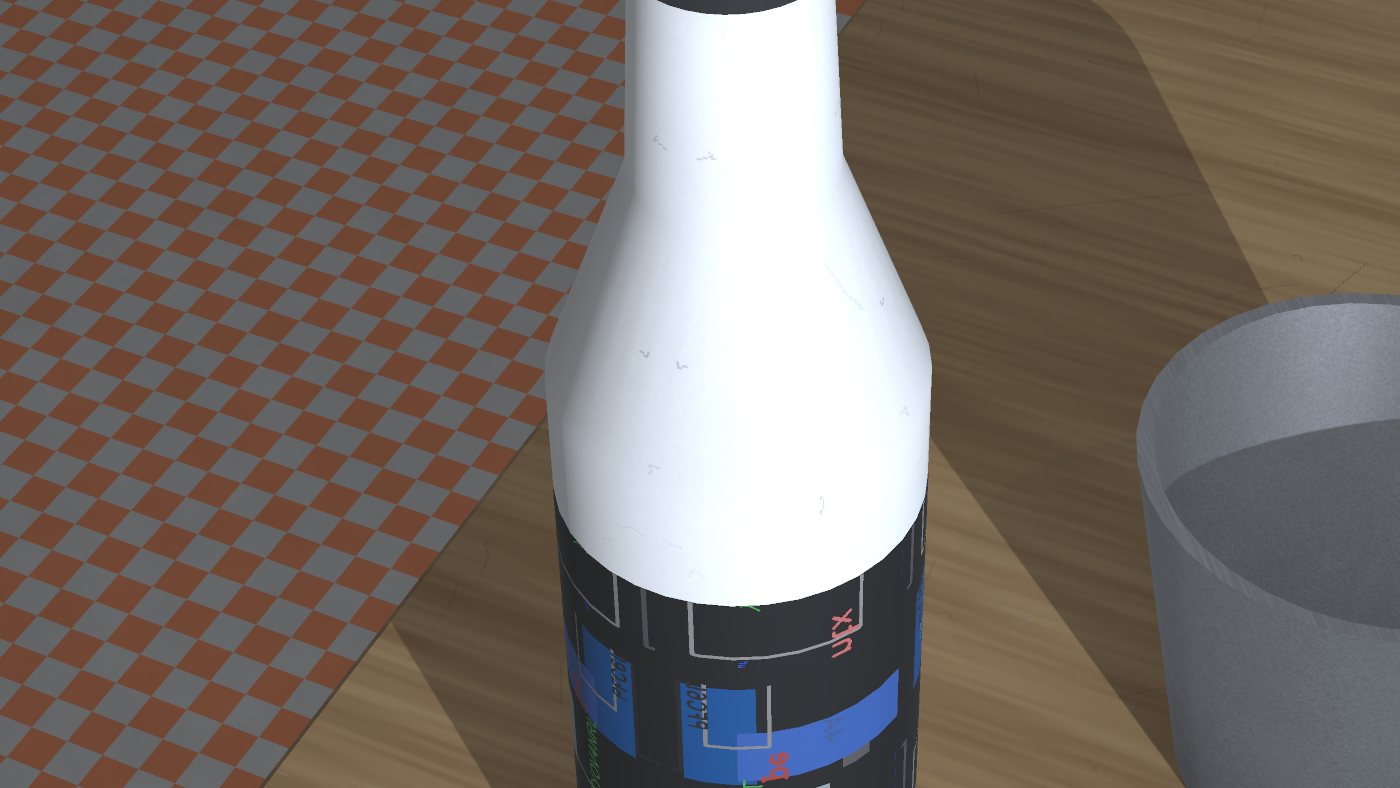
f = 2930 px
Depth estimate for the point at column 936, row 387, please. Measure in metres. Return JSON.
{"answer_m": 0.652}
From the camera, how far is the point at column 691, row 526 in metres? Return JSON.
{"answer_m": 0.436}
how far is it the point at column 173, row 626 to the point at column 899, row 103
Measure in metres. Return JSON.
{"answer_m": 1.205}
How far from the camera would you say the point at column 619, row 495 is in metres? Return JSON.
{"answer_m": 0.439}
